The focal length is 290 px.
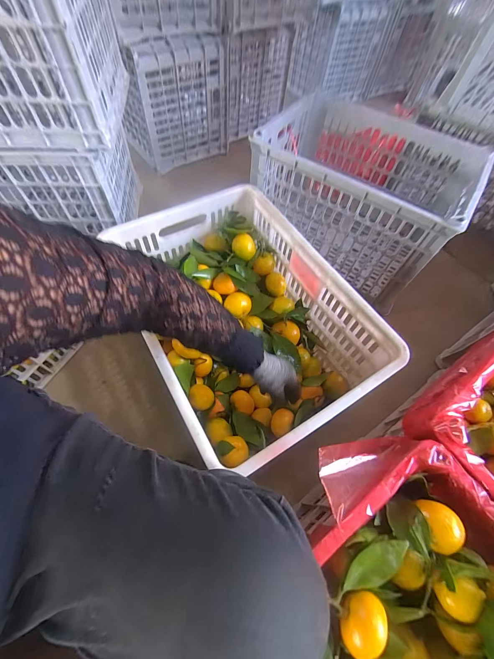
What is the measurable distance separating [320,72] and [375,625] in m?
1.938

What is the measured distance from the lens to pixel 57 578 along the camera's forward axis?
224 mm

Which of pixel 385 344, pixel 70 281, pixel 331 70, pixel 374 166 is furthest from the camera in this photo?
pixel 331 70

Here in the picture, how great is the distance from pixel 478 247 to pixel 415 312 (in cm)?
36.3

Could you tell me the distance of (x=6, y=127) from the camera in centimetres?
56.3

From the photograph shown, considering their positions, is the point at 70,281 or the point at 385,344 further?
the point at 385,344

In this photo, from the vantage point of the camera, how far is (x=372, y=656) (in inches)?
10.22

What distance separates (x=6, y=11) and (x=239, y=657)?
0.821 metres

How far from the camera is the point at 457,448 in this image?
1.148ft

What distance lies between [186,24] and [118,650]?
1.270 meters

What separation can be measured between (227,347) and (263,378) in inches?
3.77

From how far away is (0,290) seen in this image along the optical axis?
143mm

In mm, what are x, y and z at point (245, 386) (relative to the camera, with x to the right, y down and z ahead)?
(-4, 127, 637)

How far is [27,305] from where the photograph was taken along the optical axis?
161mm

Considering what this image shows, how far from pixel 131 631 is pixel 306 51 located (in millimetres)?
1939

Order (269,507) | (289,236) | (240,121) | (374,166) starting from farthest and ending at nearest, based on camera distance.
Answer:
(240,121) > (374,166) > (289,236) > (269,507)

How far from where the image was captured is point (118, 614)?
0.622ft

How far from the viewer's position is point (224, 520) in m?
0.211

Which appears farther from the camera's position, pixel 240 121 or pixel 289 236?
pixel 240 121

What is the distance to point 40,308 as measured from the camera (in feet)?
0.561

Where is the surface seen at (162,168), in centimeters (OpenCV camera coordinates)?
(-32.4, -61.5, 109.6)

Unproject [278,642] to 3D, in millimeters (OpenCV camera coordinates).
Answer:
(19, 182, 166)

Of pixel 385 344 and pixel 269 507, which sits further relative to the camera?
pixel 385 344
